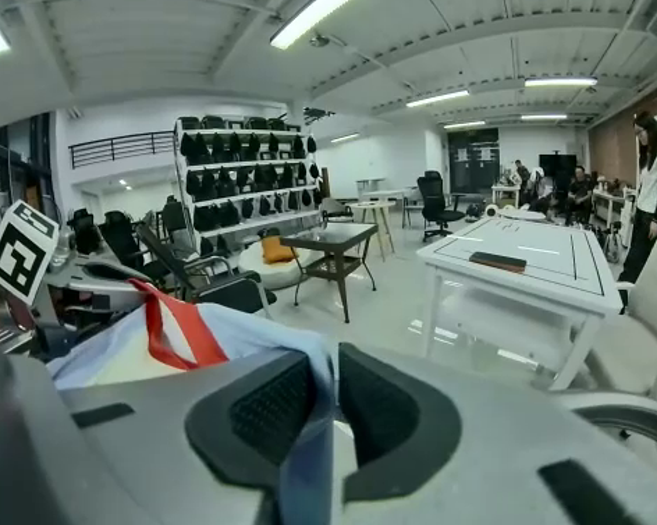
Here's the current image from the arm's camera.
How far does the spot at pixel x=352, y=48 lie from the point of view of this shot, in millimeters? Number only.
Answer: 1705
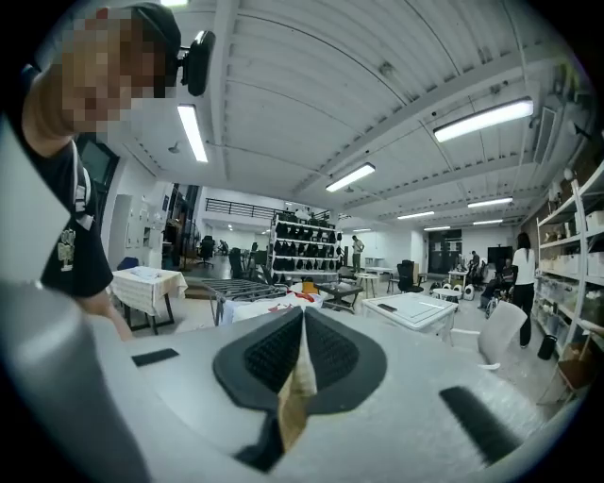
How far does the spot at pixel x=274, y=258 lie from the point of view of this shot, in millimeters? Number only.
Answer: 3319
